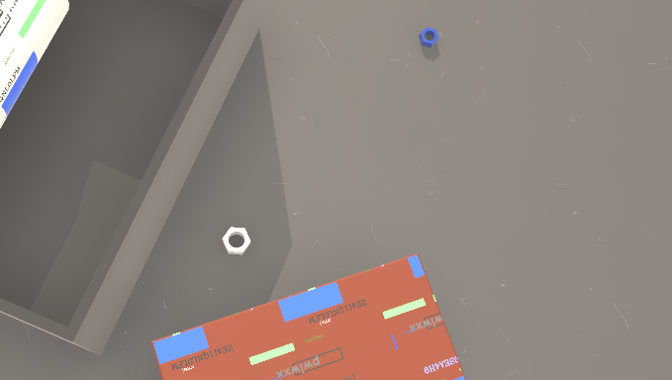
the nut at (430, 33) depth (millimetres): 463
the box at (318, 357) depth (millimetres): 336
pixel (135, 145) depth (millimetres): 420
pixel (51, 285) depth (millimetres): 394
